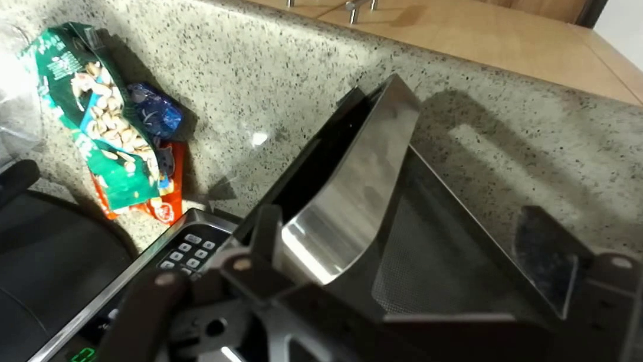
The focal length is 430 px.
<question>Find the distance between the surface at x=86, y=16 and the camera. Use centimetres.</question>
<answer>47.4 centimetres.</answer>
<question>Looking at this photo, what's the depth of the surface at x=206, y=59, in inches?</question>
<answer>18.0 inches.</answer>
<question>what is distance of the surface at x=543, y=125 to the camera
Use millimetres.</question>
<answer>383 millimetres.</answer>
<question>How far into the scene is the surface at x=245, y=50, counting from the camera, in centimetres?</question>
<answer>43.8 centimetres.</answer>
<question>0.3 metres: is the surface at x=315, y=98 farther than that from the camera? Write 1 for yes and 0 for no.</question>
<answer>1</answer>
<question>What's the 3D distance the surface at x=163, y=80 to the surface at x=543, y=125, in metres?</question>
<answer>0.393 metres.</answer>
